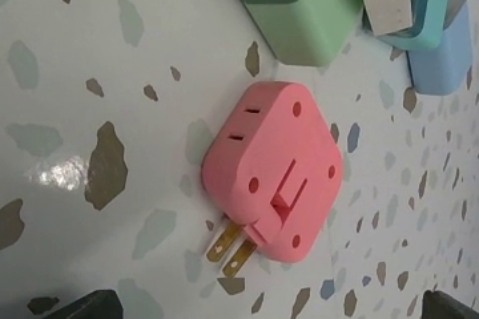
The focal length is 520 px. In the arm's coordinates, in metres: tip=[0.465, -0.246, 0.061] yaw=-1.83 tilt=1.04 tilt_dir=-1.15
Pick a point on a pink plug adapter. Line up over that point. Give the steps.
Pink plug adapter: pixel (273, 168)
Where the gripper would land: (158, 261)
Gap right in the picture ≈ 0.042 m
Gap up in the picture ≈ 0.029 m
Picture right, in the arm's axes = (cos(yaw), sin(yaw)) = (cos(-1.83), sin(-1.83)) = (-0.256, -0.967)
Picture up, in the arm's axes = (-sin(yaw), cos(yaw)) = (0.967, -0.256)
Move = gap right * picture right + gap up * picture up = 0.042 * (-0.256, -0.967) + 0.029 * (0.967, -0.256) = (0.017, -0.048) m
New position = tip + move = (0.465, -0.246) + (0.017, -0.048) = (0.482, -0.294) m
Distance to move = sqrt(0.017^2 + (-0.048)^2) = 0.051 m
Already lined up (within 0.02 m)? 0.051 >= 0.02, so no
